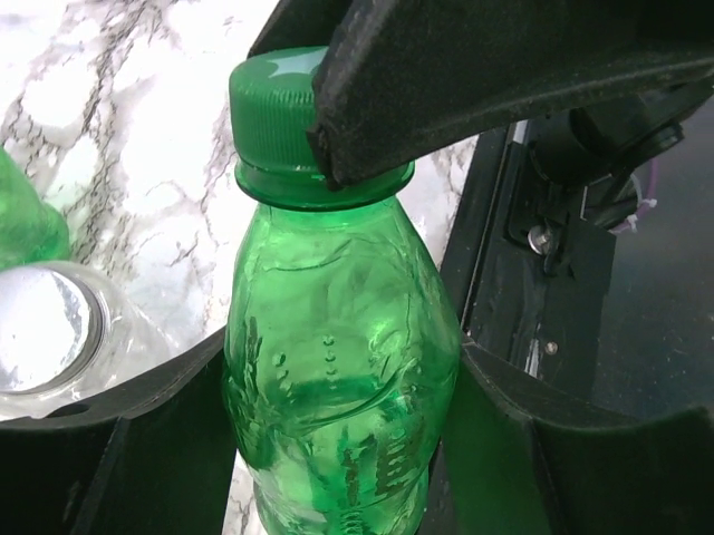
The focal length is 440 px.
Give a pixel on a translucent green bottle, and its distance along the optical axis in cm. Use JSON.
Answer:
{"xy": [340, 368], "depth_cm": 8.5}

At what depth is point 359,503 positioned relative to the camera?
10.6cm

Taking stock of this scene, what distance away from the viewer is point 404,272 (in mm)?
90

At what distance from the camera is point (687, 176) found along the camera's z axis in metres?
0.480

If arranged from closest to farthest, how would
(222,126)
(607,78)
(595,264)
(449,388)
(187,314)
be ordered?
(607,78), (449,388), (187,314), (222,126), (595,264)

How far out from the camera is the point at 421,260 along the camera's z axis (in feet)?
0.315

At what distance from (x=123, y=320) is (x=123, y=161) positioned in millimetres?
181

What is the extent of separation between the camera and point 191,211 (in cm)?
33.4

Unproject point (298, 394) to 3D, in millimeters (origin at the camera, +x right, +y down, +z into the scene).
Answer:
(-12, 24, 87)

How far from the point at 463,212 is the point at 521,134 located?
0.397ft

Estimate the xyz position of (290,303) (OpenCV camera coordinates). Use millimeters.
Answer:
(-13, 6, 83)

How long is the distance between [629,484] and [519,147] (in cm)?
43.9

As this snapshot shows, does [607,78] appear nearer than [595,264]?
Yes

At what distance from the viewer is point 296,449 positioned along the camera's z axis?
9.3cm

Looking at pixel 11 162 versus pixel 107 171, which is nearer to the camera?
pixel 11 162

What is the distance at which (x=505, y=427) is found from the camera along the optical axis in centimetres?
6.9

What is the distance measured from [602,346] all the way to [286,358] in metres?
0.384

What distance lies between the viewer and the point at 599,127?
332mm
